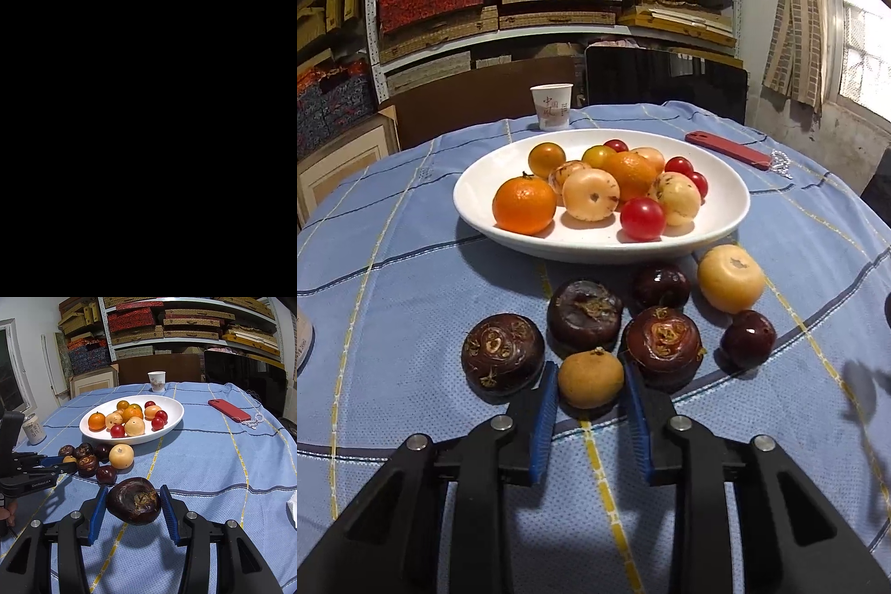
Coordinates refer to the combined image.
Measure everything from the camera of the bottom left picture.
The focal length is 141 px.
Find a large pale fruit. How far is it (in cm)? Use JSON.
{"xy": [121, 456], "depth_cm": 21.9}
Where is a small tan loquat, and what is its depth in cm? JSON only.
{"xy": [70, 460], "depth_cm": 24.2}
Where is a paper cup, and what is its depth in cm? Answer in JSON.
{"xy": [157, 382], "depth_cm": 50.5}
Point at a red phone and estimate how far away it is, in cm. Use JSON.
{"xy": [228, 410], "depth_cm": 32.9}
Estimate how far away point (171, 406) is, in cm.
35.4
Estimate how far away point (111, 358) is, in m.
1.248
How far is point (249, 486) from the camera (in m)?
0.146
